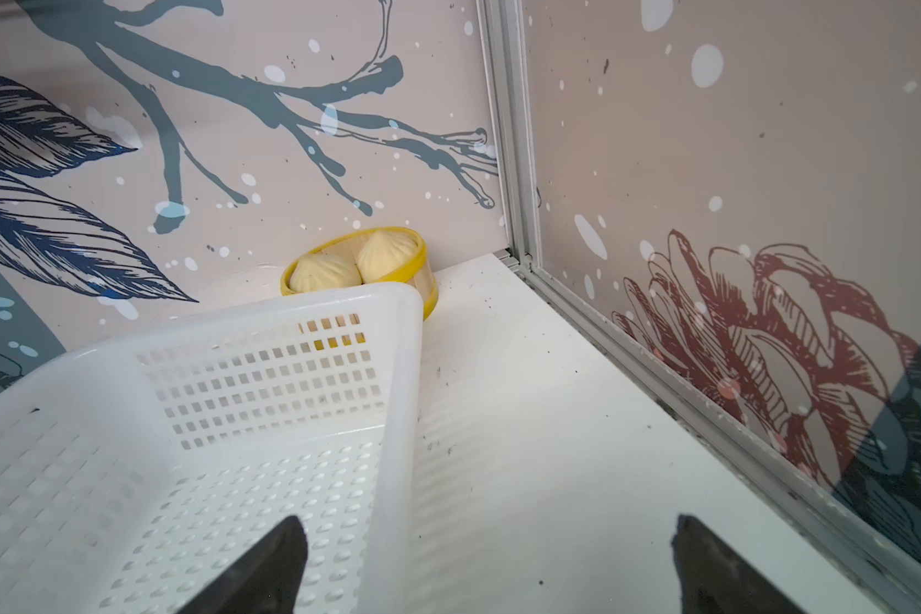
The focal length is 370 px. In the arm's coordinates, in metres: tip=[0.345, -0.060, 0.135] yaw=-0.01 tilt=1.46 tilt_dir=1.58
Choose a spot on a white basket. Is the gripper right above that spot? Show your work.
White basket: at (276, 503)
Where the gripper would land: below the image
Error right in the image ≈ -0.164 m
Error up in the image ≈ 0.097 m
Image right, in the arm's axes = (cos(yaw), sin(yaw)) = (cos(-0.01), sin(-0.01)) = (1.000, -0.010)
Image up, in the arm's axes = (-sin(yaw), cos(yaw)) = (0.010, 1.000)
Move = error right * image right + error up * image up = -0.164 * (1.000, -0.010) + 0.097 * (0.010, 1.000) = (-0.163, 0.099) m
Target = tip + move = (0.345, -0.060) + (-0.163, 0.099) = (0.182, 0.039) m
Length of the move = sqrt((-0.163)^2 + 0.099^2) = 0.191 m
Lined up (within 0.02 m)? 0.191 >= 0.02, so no
